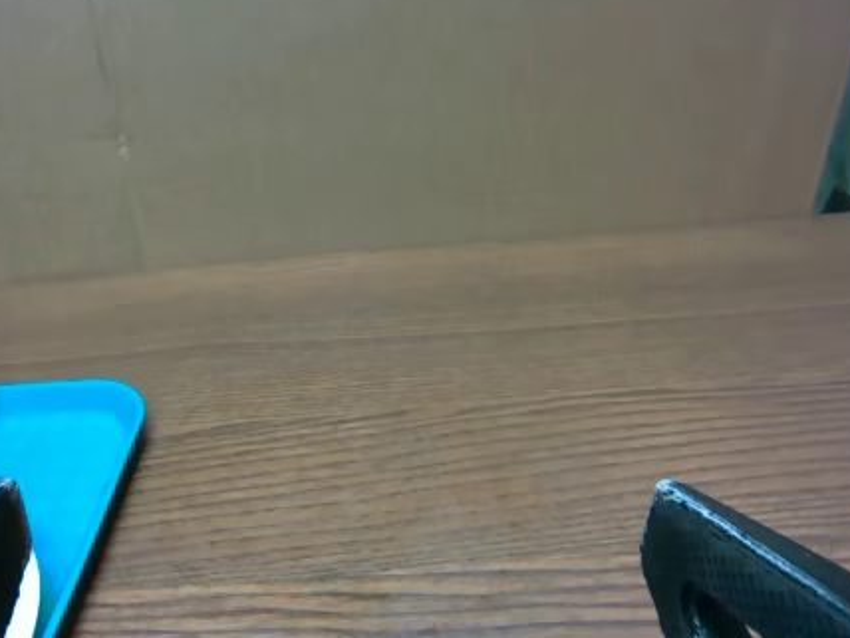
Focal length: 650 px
1. How far do I need to slide sideways to line up with the tray at <50, 460> in metres?
0.170 meters left
2. In the approach direction, what's the distance between the fingertips and the tray at <50, 460> in metres?
about 0.232 meters
